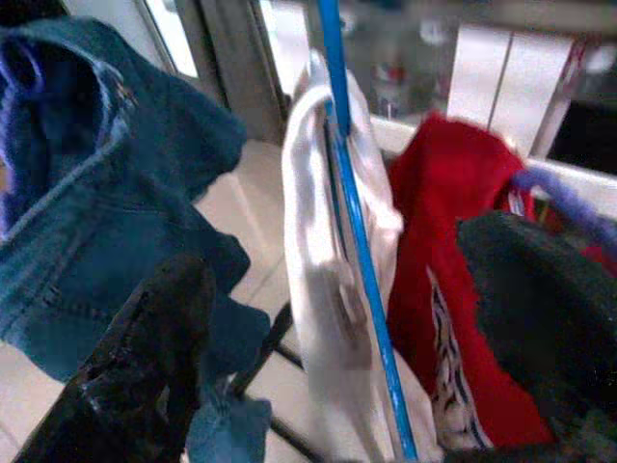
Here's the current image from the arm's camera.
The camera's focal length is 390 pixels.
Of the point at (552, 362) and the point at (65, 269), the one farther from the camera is the point at (65, 269).
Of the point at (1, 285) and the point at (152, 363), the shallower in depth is the point at (152, 363).
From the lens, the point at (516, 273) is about 8 centimeters away.
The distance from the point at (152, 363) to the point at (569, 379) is 7 centimeters.
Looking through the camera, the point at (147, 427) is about 6 centimeters away.
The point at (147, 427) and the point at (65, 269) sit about 22 centimeters from each other.
